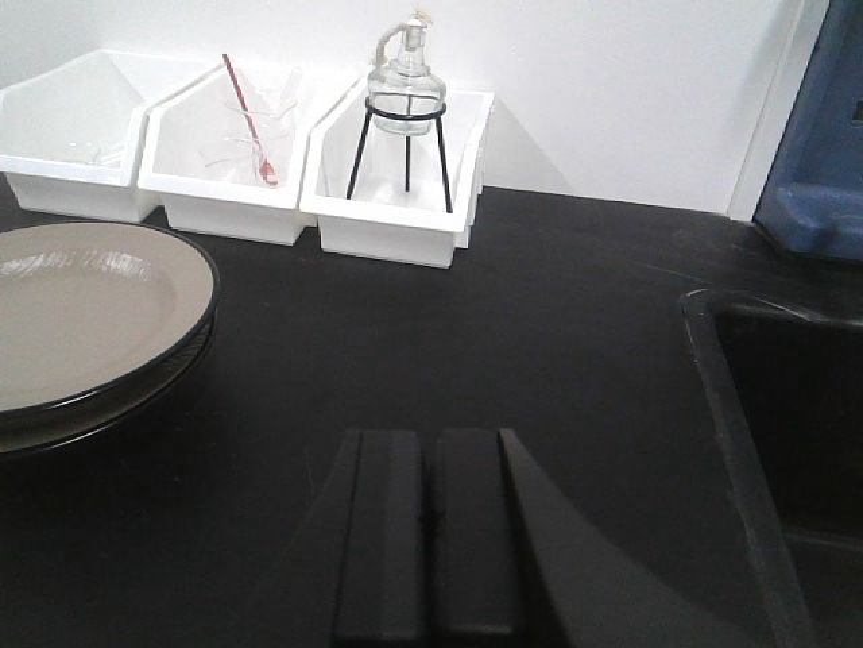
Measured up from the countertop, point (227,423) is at 0.0 centimeters.
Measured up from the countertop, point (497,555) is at 25.8 centimeters.
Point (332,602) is 26.5 centimeters above the countertop.
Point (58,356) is 4.7 centimeters above the countertop.
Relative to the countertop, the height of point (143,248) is 6.7 centimeters.
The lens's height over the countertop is 33.4 centimeters.
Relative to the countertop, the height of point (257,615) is 26.6 centimeters.
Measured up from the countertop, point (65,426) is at 5.5 centimeters.
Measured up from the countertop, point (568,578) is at 26.8 centimeters.
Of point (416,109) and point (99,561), point (416,109) is higher.
